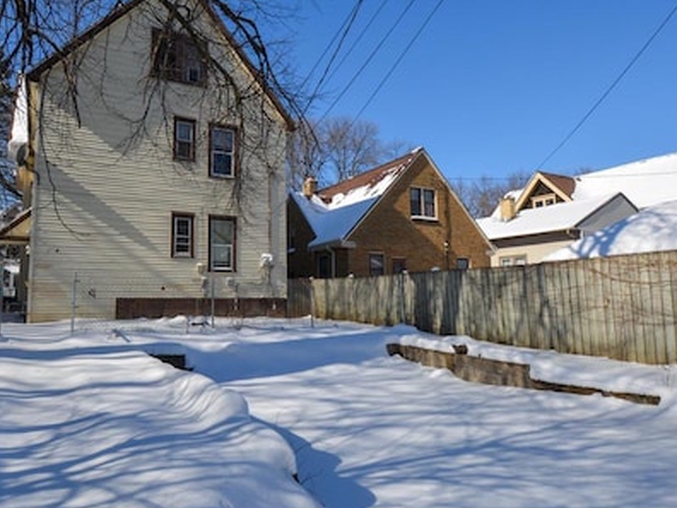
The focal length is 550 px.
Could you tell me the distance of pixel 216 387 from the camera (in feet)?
15.2

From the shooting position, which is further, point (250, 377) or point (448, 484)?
point (250, 377)

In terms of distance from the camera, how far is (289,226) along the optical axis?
86.2ft

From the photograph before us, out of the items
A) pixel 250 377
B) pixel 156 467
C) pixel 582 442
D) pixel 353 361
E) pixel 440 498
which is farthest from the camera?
pixel 353 361

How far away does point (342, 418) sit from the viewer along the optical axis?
18.7 feet

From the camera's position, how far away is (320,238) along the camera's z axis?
23.4 m

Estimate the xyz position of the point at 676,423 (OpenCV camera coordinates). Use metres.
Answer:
(3.18, 1.61, 5.49)

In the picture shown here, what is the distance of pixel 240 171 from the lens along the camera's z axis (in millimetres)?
8608

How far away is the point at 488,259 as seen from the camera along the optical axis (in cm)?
2602

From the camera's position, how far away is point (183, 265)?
15883 mm

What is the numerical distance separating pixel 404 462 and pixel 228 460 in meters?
1.77

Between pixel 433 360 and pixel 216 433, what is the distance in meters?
5.64

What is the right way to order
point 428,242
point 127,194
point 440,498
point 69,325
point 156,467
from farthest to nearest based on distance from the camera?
point 428,242, point 127,194, point 69,325, point 440,498, point 156,467

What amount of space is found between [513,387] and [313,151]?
14.2ft

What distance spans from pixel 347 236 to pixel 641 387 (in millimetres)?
15930

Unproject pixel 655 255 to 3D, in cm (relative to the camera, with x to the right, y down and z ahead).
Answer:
(417, 3, 764)

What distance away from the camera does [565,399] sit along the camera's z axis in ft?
21.6

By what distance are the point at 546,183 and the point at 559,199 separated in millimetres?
1127

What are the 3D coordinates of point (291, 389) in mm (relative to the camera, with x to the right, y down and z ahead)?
(-612, 1715, 6957)

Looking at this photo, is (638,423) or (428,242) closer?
(638,423)

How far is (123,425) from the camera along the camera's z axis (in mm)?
3781

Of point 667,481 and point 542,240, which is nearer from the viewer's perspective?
point 667,481

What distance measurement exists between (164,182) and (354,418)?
1212cm
